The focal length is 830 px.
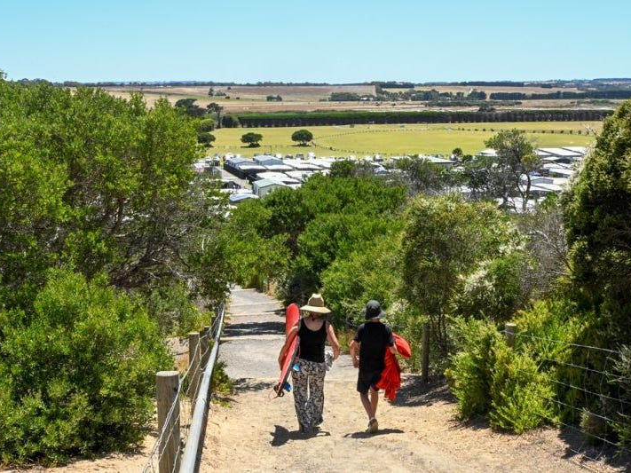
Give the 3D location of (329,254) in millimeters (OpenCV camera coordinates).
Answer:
(540, 675, 31627)

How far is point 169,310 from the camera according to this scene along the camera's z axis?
21.4m

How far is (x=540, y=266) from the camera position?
14.9 meters

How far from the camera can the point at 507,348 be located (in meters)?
9.75

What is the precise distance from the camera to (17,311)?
9934 mm

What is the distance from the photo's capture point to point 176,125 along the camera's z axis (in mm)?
15859

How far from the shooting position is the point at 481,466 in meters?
8.05

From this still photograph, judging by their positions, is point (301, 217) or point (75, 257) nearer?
point (75, 257)

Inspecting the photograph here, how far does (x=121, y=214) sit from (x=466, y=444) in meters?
8.60

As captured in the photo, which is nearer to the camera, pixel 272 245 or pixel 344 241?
pixel 272 245

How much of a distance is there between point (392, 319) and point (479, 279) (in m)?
4.57

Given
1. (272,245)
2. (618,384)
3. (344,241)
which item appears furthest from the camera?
(344,241)

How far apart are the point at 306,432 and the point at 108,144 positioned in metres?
7.25

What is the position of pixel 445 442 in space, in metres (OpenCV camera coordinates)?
(1.44, 2.28, 9.22)

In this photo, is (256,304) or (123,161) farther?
(256,304)

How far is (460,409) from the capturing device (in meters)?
10.4

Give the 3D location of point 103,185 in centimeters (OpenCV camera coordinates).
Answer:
(-370, -88, 1452)

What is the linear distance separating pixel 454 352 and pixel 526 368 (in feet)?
13.3

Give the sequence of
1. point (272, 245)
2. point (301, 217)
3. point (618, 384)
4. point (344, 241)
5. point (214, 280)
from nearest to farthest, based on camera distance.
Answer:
point (618, 384)
point (214, 280)
point (272, 245)
point (344, 241)
point (301, 217)

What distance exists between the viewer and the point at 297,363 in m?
9.70

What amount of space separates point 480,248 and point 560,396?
4.77 m

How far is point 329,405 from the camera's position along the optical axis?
41.2ft

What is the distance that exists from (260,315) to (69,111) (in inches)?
912
